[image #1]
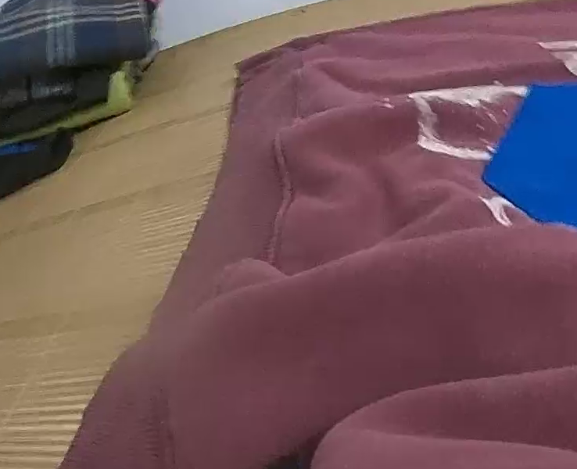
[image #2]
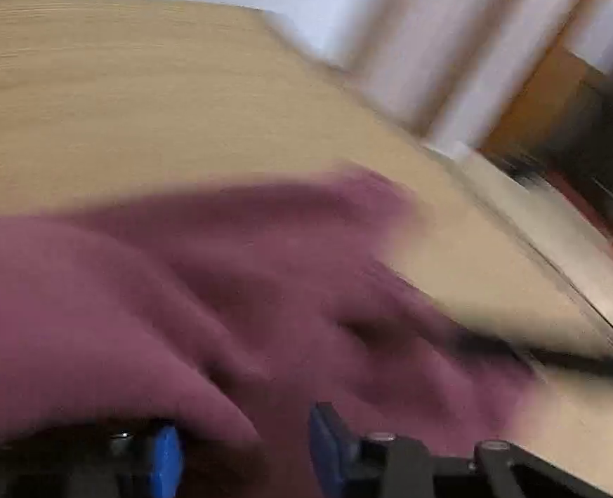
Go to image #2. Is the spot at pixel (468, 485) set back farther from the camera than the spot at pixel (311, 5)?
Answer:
No
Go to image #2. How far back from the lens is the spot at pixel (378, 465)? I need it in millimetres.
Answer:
101 mm
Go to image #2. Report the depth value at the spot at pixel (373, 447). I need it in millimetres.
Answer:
103 mm
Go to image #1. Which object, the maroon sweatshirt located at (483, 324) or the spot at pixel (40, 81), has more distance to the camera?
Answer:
The spot at pixel (40, 81)
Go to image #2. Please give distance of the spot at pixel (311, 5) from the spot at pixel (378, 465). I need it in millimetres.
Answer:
923 mm
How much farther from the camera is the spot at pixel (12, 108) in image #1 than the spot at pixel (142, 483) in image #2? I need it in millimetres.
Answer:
501 mm
